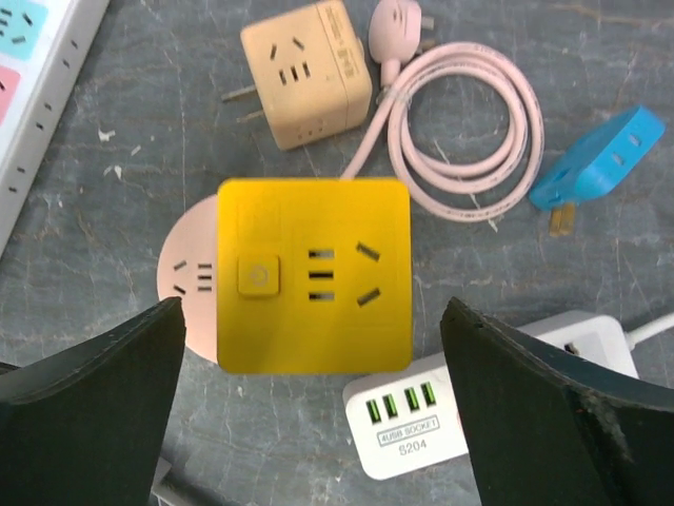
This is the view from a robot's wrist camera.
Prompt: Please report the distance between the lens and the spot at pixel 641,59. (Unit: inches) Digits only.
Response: 11.6

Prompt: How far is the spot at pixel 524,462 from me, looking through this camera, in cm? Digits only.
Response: 9.1

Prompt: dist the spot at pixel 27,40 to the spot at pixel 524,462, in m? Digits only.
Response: 0.321

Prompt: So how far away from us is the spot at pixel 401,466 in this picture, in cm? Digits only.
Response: 24.6

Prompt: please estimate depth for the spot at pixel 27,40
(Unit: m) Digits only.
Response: 0.257

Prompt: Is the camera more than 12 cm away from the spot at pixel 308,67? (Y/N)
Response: Y

